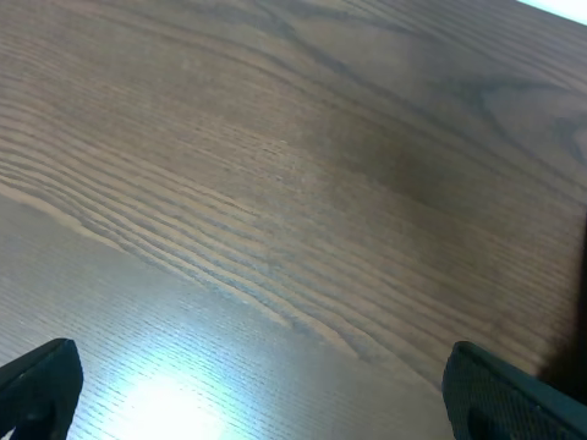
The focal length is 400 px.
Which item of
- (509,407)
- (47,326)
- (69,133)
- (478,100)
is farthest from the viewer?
(478,100)

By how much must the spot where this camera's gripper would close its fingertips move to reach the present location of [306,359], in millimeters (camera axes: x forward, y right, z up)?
(236, 19, -82)

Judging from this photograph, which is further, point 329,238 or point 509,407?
point 329,238

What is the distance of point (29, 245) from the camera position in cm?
33.1

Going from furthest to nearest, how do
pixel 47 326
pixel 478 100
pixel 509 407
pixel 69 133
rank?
pixel 478 100
pixel 69 133
pixel 47 326
pixel 509 407

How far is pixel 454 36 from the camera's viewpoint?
37.8 centimetres

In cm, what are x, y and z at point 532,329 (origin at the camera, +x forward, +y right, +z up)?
(34.3, 19.6, -9.0)

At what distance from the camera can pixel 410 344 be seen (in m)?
0.337

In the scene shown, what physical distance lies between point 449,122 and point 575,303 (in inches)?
7.23

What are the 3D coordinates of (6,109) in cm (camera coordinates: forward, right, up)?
(34.7, -26.8, 10.4)

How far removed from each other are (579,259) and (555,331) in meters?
0.064

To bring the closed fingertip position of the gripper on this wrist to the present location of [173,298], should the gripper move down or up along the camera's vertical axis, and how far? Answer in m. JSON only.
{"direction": "down", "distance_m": 0.033}

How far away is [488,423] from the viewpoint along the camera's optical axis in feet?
0.270

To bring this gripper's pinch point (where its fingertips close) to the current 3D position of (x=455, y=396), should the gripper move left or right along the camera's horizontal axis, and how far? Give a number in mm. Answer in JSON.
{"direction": "right", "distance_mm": 46}

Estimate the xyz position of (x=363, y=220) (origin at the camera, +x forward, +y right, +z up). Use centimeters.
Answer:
(34.9, 6.0, -0.1)

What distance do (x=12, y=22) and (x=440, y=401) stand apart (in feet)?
1.702

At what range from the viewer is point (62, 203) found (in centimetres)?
33.8

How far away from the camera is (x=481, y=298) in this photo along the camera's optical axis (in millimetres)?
345

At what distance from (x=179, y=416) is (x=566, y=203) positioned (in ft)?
1.230

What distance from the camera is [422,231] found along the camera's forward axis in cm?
35.0

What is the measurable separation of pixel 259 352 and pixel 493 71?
1.067 feet

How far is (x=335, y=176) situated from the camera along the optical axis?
1.159 feet

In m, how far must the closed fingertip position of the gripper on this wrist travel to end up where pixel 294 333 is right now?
0.246

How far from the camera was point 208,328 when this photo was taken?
12.98 inches

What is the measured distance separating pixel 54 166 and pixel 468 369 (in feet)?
1.209

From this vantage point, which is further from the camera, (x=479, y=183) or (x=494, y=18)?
(x=494, y=18)

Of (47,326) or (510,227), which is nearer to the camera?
(47,326)
